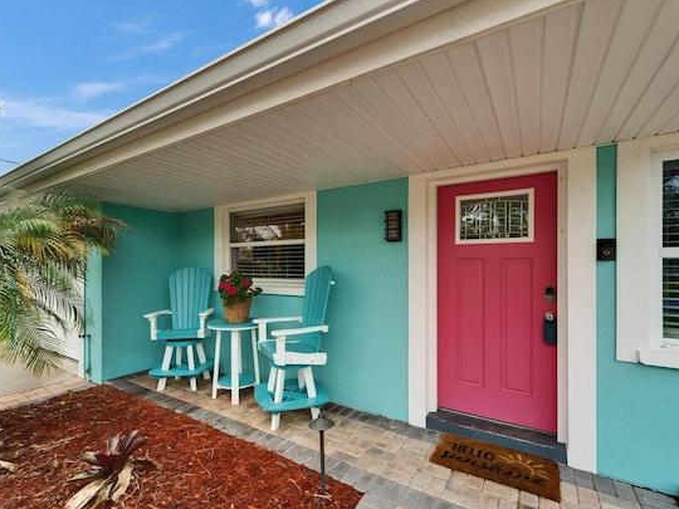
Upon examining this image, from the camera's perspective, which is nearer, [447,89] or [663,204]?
[447,89]

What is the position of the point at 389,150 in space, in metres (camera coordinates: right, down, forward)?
(0.35, -0.75, 2.28)

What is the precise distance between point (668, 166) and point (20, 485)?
459cm

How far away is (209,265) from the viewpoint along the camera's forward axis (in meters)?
4.23

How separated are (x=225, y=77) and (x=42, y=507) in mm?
2602

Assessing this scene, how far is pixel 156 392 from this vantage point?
3.43m

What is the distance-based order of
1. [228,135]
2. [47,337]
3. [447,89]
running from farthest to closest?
[47,337]
[228,135]
[447,89]

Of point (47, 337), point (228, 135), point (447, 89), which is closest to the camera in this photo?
point (447, 89)

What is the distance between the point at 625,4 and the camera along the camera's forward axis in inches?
39.6

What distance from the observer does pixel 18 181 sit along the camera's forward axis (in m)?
3.02

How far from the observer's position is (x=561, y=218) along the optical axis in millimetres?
2392

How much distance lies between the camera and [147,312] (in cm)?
414

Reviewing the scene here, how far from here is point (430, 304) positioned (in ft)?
9.33

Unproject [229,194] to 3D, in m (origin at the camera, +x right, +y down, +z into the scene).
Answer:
(-1.29, -0.70, 3.58)

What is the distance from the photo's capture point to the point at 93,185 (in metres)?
3.04

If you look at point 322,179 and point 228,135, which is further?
point 322,179

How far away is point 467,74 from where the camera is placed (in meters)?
1.37

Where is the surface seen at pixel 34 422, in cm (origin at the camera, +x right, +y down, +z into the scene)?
(-270, 149, 266)

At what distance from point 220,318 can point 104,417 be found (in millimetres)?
1512

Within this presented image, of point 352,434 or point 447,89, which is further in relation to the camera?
point 352,434

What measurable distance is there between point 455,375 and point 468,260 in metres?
1.02

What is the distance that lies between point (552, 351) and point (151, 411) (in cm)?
356

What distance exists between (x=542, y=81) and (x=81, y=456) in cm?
365
